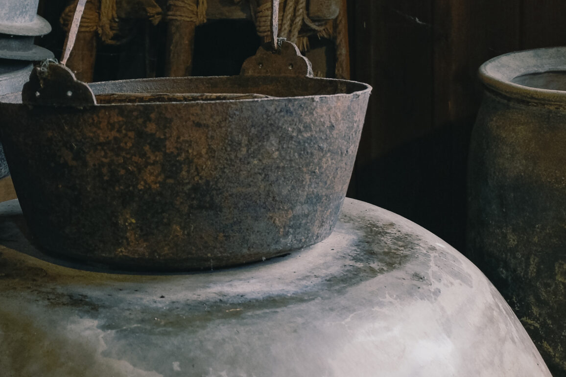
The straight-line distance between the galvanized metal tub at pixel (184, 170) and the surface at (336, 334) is 15.5 cm.
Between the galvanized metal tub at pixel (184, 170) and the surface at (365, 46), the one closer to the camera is the galvanized metal tub at pixel (184, 170).
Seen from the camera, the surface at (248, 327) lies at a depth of 96.3 cm.
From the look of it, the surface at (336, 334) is 96.7 cm from the camera.
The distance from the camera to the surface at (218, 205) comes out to 103.1 cm.
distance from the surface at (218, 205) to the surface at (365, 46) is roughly 99.8 cm
